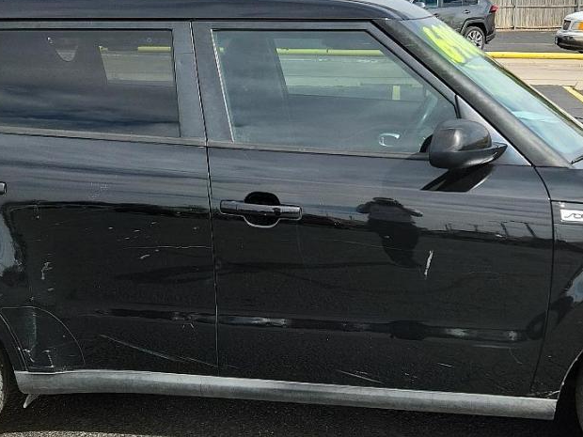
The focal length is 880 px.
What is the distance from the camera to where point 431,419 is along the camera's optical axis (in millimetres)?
3768

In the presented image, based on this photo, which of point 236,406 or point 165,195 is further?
point 236,406

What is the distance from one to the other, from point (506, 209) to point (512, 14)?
40263mm

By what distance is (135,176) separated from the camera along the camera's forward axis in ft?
10.5

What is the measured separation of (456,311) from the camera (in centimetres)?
309

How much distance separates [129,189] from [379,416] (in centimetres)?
151

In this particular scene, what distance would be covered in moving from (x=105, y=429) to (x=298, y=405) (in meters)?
0.85

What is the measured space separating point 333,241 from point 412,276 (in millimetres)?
306

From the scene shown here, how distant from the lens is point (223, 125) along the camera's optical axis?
3.22 m

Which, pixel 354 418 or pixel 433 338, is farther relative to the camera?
pixel 354 418

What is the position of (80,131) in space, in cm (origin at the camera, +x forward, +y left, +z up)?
(329, 78, 32)

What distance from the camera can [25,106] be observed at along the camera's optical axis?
10.9 feet

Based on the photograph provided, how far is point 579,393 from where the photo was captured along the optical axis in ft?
10.2

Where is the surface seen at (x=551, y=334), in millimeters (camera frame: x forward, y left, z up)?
(3054, -918, -408)

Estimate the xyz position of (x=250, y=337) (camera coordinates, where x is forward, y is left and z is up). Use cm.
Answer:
(324, 15, -44)

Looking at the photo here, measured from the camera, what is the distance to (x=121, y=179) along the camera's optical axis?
10.5 feet

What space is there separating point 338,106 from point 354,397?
109cm

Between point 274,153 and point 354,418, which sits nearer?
point 274,153

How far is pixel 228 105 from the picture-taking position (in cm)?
324

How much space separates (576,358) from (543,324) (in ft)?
0.60

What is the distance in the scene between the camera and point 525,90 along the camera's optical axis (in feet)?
12.2
